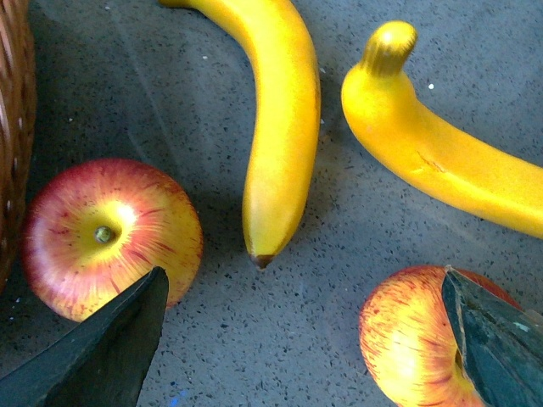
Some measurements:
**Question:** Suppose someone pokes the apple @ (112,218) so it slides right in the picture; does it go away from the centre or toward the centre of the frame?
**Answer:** toward the centre

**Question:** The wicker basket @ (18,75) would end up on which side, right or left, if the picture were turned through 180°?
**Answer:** right

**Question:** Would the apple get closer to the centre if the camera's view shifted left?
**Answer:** yes

